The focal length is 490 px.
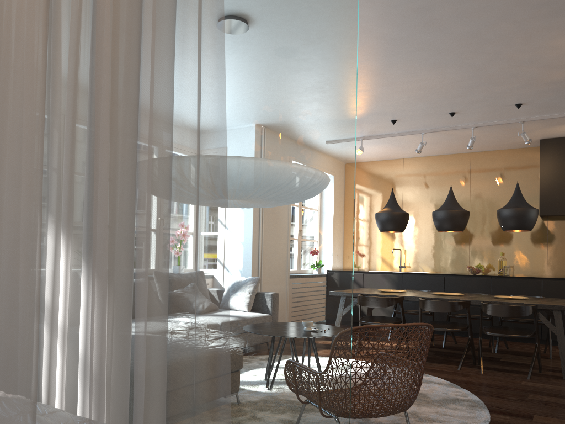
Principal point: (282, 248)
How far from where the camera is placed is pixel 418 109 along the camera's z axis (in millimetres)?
5566

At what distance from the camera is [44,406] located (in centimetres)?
81

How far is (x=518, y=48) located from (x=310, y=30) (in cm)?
278

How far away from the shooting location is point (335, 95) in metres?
1.89

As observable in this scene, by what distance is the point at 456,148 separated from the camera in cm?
738

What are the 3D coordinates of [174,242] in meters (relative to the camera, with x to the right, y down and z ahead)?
(-0.23, -0.01, 1.05)

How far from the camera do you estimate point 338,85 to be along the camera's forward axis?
6.18 ft

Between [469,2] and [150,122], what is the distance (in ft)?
10.2

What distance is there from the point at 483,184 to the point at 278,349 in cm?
652

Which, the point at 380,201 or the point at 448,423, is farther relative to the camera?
the point at 380,201

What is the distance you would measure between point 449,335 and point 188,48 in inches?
267

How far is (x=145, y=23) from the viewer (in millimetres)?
929

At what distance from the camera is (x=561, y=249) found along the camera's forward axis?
6.96 m

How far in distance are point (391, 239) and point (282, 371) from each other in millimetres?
6588

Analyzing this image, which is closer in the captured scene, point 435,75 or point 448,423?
point 448,423

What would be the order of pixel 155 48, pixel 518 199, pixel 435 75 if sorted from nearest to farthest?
pixel 155 48, pixel 435 75, pixel 518 199

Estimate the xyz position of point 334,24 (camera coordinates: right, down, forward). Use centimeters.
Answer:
(20, -87, 190)

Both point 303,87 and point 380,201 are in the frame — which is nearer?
point 303,87

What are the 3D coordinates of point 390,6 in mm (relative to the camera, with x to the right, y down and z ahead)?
(741, -1655, 3334)

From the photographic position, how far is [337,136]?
73.9 inches

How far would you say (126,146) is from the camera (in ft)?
2.83

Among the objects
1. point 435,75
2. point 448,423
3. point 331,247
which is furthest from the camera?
point 435,75

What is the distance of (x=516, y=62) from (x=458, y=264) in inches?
158
